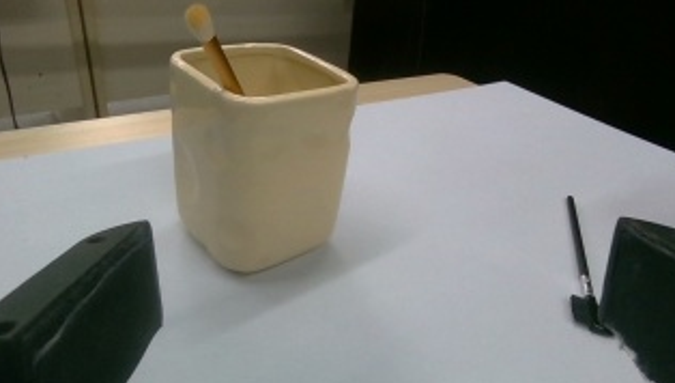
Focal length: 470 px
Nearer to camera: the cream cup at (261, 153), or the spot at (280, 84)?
the cream cup at (261, 153)
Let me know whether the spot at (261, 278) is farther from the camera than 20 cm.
yes
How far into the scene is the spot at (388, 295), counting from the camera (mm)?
275 mm
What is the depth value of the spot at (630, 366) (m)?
0.253 m
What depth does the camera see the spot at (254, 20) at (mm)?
1612 mm
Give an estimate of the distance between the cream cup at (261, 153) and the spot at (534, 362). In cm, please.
18.1 cm
